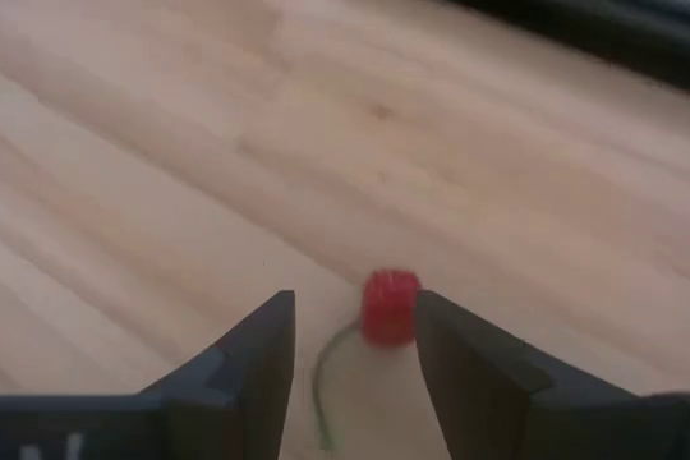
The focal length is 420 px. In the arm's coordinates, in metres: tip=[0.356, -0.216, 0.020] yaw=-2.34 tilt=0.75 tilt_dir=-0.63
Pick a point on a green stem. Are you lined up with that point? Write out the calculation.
Green stem: pixel (318, 383)
Where the gripper would land if lowered straight down: (364, 318)
Error right in the image: about -0.015 m
Error up in the image: about -0.019 m
Image right, in the arm's axes = (cos(yaw), sin(yaw)) = (cos(-2.34), sin(-2.34)) = (-0.696, -0.718)
Image up, in the arm's axes = (-sin(yaw), cos(yaw)) = (0.718, -0.696)
Move = error right * image right + error up * image up = -0.015 * (-0.696, -0.718) + (-0.019) * (0.718, -0.696) = (-0.003, 0.024) m
Target = tip + move = (0.356, -0.216) + (-0.003, 0.024) = (0.353, -0.192) m
Distance to move = sqrt((-0.003)^2 + 0.024^2) = 0.024 m
Lined up (within 0.02 m)? 0.024 >= 0.02, so no
